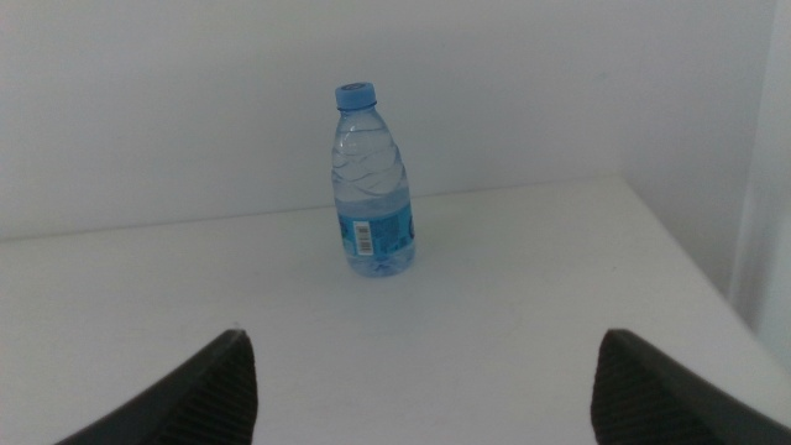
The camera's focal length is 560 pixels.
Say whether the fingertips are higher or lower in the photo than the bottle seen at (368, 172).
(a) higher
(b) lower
b

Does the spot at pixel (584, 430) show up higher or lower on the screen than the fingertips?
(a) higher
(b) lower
b

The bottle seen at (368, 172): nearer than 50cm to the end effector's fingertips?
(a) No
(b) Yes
b

